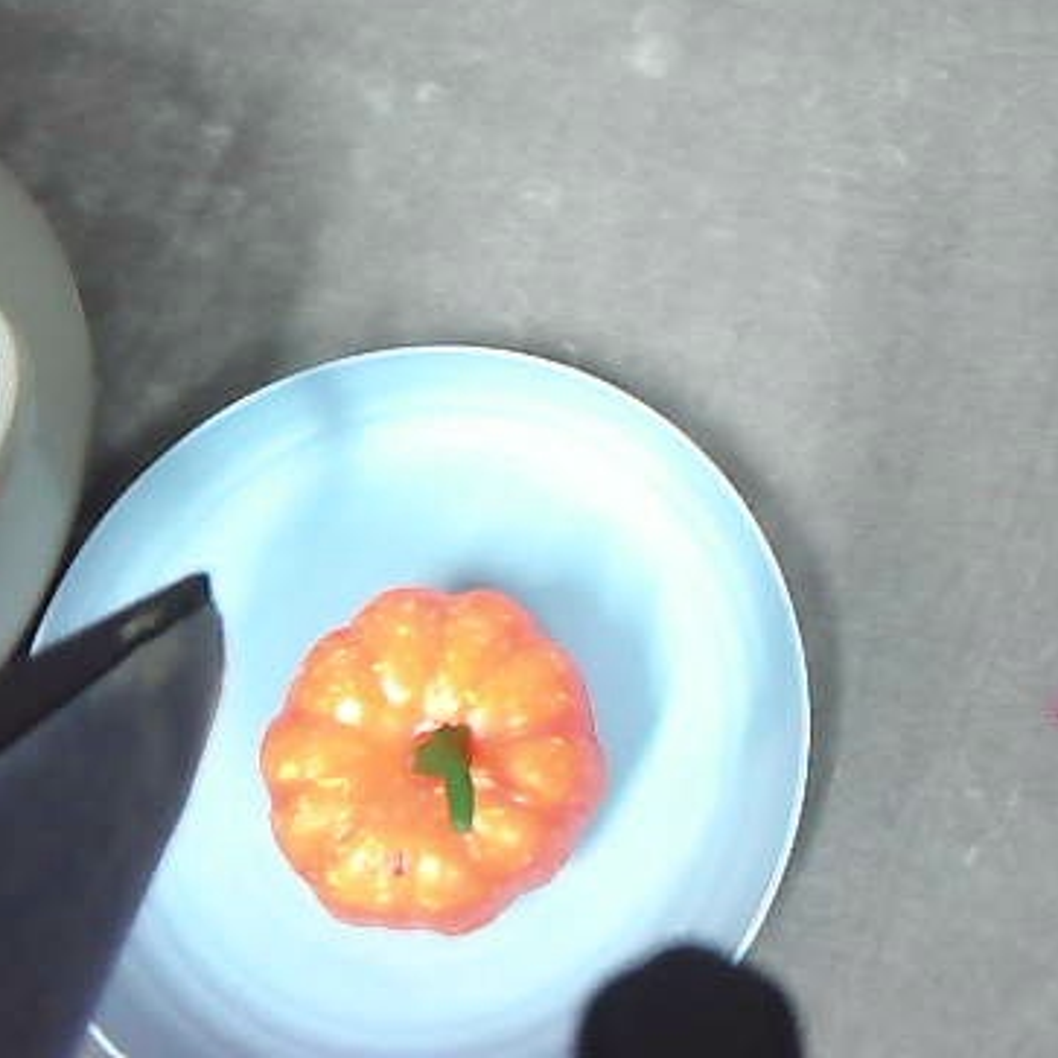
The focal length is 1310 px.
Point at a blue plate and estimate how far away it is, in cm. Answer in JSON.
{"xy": [447, 467], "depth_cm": 37.6}
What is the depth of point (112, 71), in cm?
43.8
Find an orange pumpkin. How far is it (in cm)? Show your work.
Location: (432, 765)
Edge pixels: (295, 864), (568, 659)
Apparent size = √((568 − 295)² + (864 − 659)²) = 341 px
True size ≈ 7.3 cm
Depth = focal length × true size / apparent size = 1310 × 7.3 / 341 = 28.0 cm
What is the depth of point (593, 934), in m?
0.33
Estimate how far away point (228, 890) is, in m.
0.33
